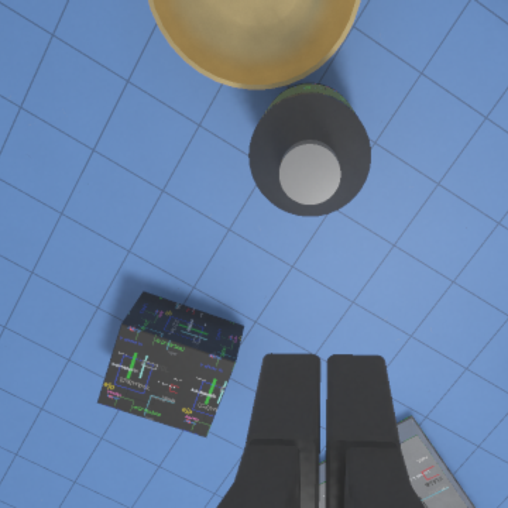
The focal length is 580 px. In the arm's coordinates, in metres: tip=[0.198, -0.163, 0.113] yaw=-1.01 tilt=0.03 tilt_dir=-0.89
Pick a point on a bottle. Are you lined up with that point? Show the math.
Bottle: at (309, 158)
Going straight down, the gripper lands at: (315, 177)
Error right in the picture ≈ -0.003 m
Error up in the picture ≈ 0.009 m
Picture right, in the arm's axes = (cos(yaw), sin(yaw)) = (cos(-1.01), sin(-1.01)) = (0.532, -0.847)
Picture up, in the arm's axes = (-sin(yaw), cos(yaw)) = (0.847, 0.532)
Move = error right × picture right + error up × picture up = -0.003 × (0.532, -0.847) + 0.009 × (0.847, 0.532) = (0.006, 0.007) m
New position = tip + move = (0.198, -0.163) + (0.006, 0.007) = (0.204, -0.156) m
Length of the move = √(0.006² + 0.007²) = 0.009 m
Lined up (within 0.02 m)? 0.009 < 0.02, so yes
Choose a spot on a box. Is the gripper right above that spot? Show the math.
Box: at (171, 364)
Going straight down, the gripper lands at: (315, 177)
Error right in the picture ≈ -0.104 m
Error up in the picture ≈ -0.158 m
Picture right, in the arm's axes = (cos(yaw), sin(yaw)) = (cos(-1.01), sin(-1.01)) = (0.532, -0.847)
Picture up, in the arm's axes = (-sin(yaw), cos(yaw)) = (0.847, 0.532)
Move = error right × picture right + error up × picture up = -0.104 × (0.532, -0.847) + (-0.158) × (0.847, 0.532) = (-0.189, 0.004) m
New position = tip + move = (0.198, -0.163) + (-0.189, 0.004) = (0.009, -0.159) m
Length of the move = √((-0.189)² + 0.004²) = 0.189 m
Lined up (within 0.02 m)? 0.189 ≥ 0.02, so no
